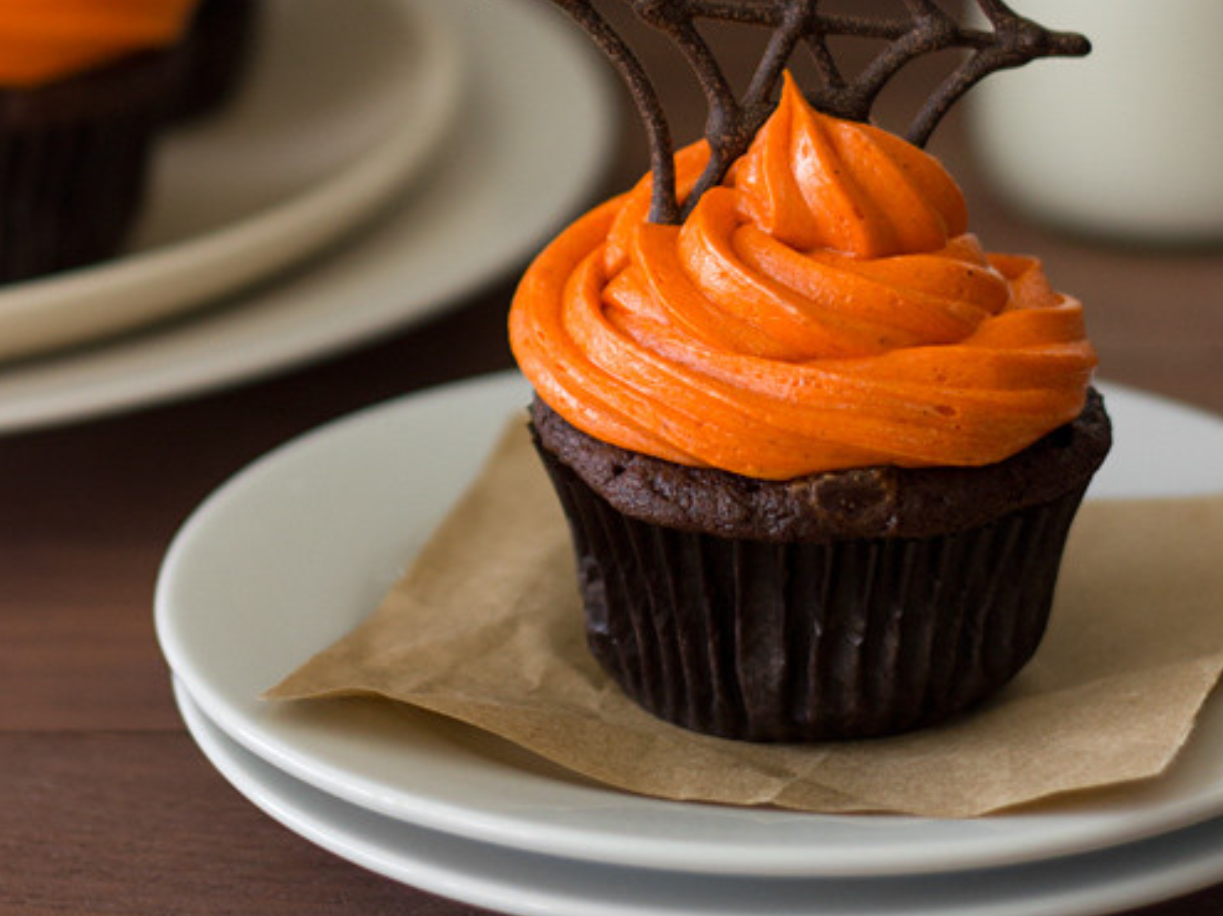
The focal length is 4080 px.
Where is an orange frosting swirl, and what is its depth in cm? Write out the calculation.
Position in the image: (803, 315)
Opposite edges: (516, 300), (1080, 330)
Size in pixels = sqrt((1080 - 516)**2 + (330 - 300)**2) = 565 px
Actual size ~ 6.6 cm
Depth = focal length * actual size / size in pixels = 4080 * 6.6 / 565 = 47.7 cm
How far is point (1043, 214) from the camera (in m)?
0.696
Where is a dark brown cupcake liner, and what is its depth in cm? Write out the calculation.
Position in the image: (813, 615)
Opposite edges: (585, 615), (1045, 615)
Size in pixels = 1045 - 585 = 460 px
Actual size ~ 5.4 cm
Depth = focal length * actual size / size in pixels = 4080 * 5.4 / 460 = 47.9 cm
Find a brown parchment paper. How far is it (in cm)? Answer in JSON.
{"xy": [959, 768], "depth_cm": 46.7}
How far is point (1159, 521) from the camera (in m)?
0.520
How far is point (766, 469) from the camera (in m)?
0.470
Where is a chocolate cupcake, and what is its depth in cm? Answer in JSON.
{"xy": [805, 347], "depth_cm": 47.4}
